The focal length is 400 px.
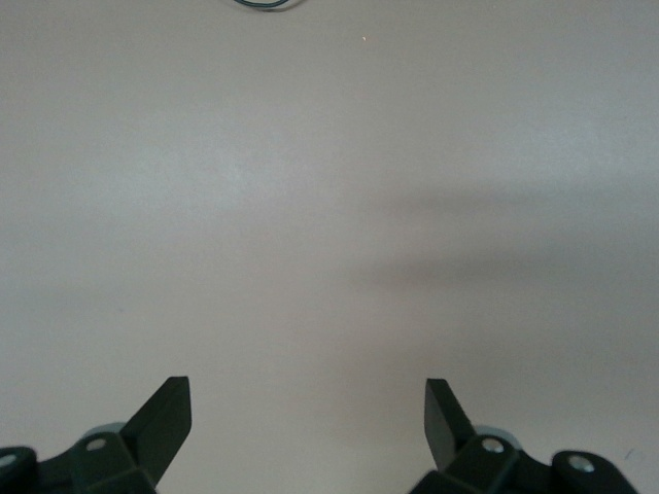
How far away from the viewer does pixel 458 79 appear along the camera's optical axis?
0.514 meters

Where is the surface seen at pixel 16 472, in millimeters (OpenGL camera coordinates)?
(-71, -50, -90)

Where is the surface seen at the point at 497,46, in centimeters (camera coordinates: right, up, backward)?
(21.1, 26.2, -50.6)

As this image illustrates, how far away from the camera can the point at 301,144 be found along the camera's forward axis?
0.533 m

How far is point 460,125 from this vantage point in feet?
1.708

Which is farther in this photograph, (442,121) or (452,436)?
(442,121)

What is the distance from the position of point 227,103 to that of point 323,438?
0.499 meters

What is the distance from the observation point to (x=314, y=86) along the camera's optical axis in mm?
523

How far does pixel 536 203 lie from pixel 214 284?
0.455 metres

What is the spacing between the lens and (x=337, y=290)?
562 millimetres

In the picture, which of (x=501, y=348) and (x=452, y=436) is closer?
(x=452, y=436)

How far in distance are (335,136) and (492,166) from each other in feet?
0.694

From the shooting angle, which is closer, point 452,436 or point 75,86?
point 452,436

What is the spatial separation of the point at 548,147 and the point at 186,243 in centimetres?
50.4

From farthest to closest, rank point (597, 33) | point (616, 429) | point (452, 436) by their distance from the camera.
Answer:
1. point (616, 429)
2. point (597, 33)
3. point (452, 436)

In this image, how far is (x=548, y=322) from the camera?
0.555 metres

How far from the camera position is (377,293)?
22.05 inches

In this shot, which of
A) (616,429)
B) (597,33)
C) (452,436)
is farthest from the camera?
(616,429)

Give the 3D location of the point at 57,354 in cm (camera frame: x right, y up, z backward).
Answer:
(-41.1, -15.3, -59.2)

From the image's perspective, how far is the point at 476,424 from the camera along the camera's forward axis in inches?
24.85

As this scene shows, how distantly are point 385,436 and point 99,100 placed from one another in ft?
2.048

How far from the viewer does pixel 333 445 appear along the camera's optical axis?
0.595 metres

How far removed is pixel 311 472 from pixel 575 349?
1.394 feet
